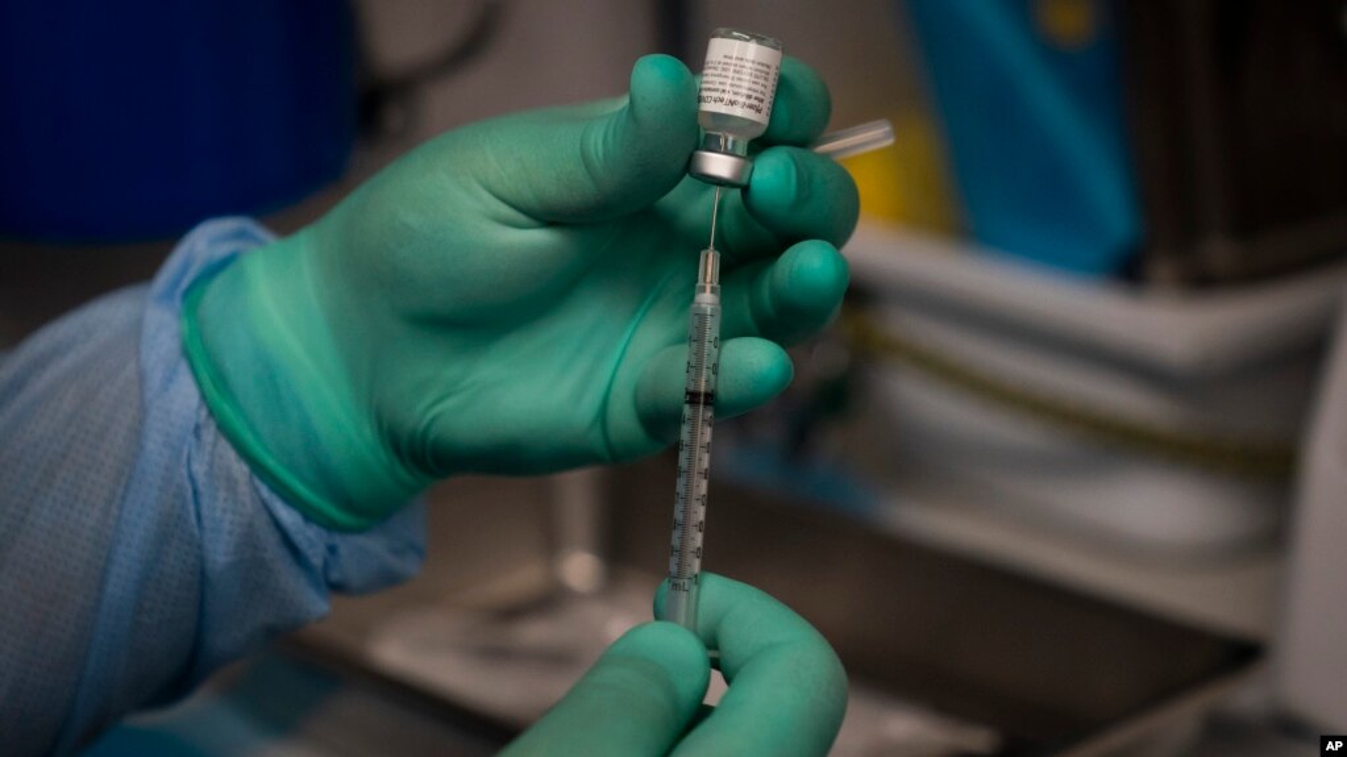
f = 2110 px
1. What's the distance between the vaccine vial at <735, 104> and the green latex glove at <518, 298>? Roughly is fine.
9 centimeters.
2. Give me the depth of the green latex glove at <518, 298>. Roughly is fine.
54 centimeters.
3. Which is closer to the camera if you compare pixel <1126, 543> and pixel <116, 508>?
Pixel <116, 508>.
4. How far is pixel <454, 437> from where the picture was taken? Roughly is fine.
55 centimeters.
